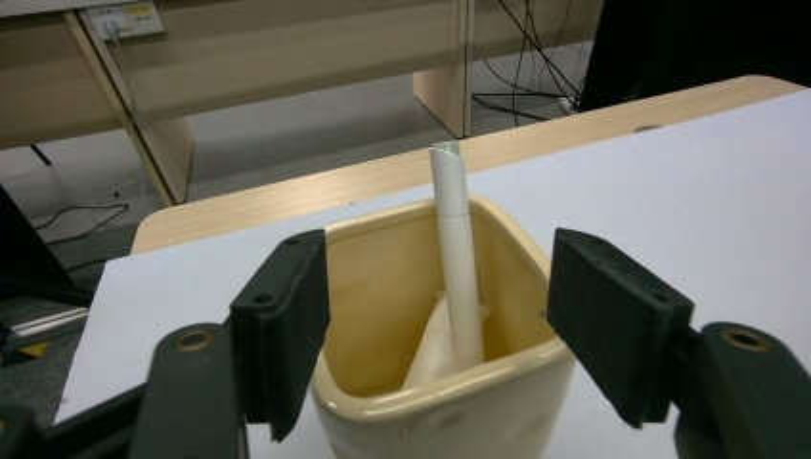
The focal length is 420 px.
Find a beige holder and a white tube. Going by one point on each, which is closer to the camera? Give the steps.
Beige holder: at (481, 414), depth ~ 11.0 cm
White tube: at (446, 159), depth ~ 15.7 cm
Compare the depths: 11.0 < 15.7
Answer: beige holder
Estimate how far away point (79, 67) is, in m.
1.241
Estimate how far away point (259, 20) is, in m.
1.331
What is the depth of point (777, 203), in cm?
32.9
